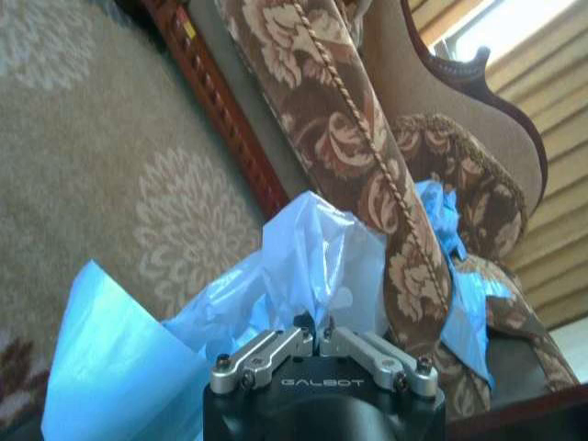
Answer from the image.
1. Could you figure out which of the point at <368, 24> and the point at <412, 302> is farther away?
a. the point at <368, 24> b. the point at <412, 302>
a.
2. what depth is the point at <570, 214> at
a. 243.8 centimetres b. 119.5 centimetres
a.
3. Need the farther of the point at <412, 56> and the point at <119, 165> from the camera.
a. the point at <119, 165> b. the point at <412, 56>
b.
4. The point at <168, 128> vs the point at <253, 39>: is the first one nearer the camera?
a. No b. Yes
a.
